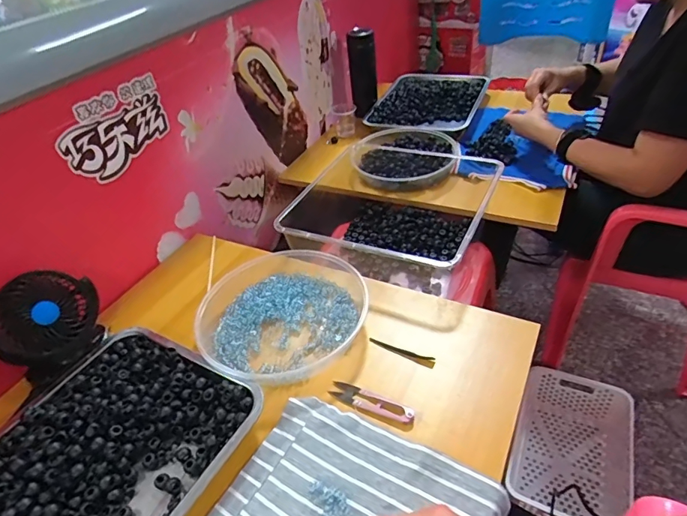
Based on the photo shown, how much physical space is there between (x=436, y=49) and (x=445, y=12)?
131 mm

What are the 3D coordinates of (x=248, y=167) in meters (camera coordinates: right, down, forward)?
(-0.197, -0.187, 0.926)

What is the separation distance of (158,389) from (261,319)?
157 mm

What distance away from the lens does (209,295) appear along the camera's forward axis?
65.4 cm

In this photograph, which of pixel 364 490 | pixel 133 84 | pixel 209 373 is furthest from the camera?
pixel 133 84

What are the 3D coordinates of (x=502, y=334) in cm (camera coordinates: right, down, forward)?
(20.1, 9.7, 56.6)

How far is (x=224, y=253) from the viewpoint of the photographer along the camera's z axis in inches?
30.89

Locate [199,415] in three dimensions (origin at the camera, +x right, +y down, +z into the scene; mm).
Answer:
(-162, 178, 505)

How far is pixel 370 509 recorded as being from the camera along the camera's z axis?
424 mm

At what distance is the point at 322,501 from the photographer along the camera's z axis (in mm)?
433

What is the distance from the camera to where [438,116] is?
1.162m

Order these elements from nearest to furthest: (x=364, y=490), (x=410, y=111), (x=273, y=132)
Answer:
1. (x=364, y=490)
2. (x=273, y=132)
3. (x=410, y=111)

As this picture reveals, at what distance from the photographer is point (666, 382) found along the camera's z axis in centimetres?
106.8

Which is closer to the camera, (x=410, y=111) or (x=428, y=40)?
(x=410, y=111)

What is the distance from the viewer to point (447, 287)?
77.0cm

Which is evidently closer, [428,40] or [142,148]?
[142,148]

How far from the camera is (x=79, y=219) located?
2.032ft

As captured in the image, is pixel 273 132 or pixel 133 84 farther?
pixel 273 132

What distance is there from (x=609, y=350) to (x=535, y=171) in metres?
0.543

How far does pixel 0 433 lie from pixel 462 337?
0.541 m

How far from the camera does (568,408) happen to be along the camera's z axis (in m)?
1.016

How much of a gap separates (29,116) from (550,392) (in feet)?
3.572

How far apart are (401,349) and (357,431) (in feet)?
0.417
